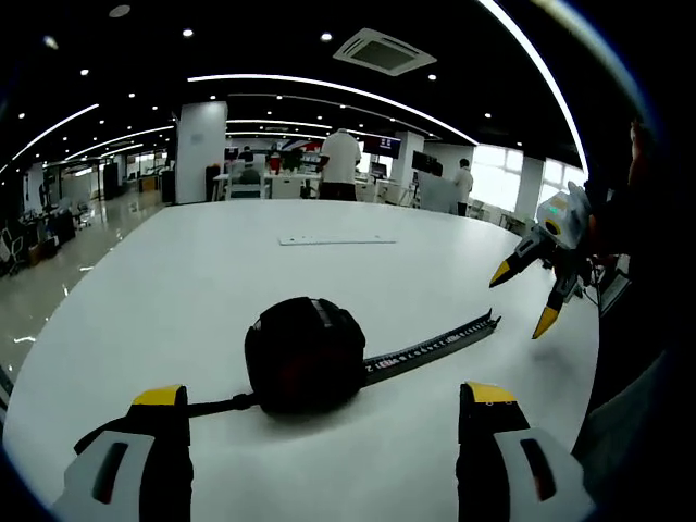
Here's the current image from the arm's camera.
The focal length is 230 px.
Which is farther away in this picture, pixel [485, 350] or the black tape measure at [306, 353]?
pixel [485, 350]

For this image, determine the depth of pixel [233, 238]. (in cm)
46.7

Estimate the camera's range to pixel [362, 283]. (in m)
0.352

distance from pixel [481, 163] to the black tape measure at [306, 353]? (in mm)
7103

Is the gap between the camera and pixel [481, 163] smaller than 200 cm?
No.

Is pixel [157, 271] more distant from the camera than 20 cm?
Yes.

